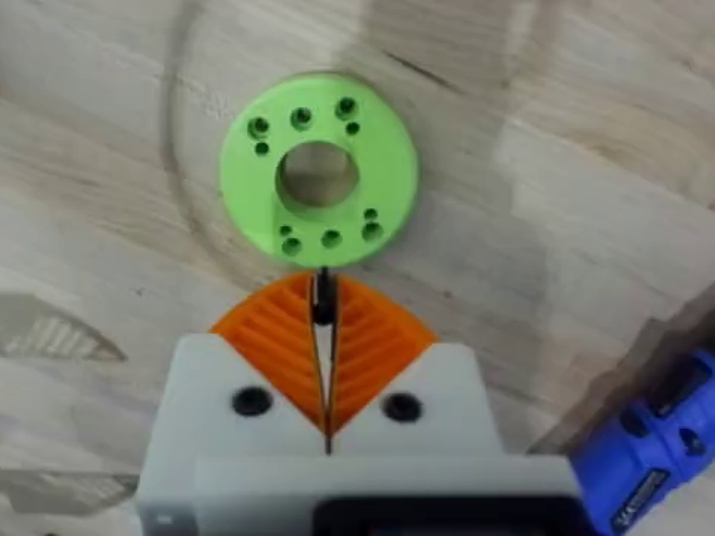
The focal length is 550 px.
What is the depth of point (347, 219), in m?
0.25
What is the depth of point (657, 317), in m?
0.28
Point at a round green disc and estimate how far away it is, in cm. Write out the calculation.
Location: (318, 106)
Edge pixels: (251, 104), (387, 240)
Size in pixels = sqrt((387 - 251)^2 + (240 - 104)^2) = 192 px
Real size ≈ 8.5 cm
Depth = focal length * real size / size in pixels = 550 * 8.5 / 192 = 24.3 cm
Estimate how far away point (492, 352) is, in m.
0.30
